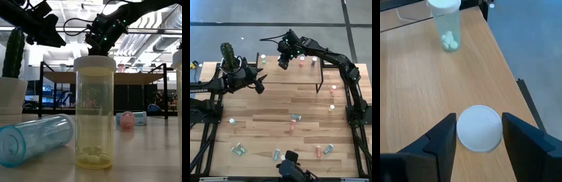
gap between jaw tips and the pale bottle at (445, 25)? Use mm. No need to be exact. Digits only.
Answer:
87
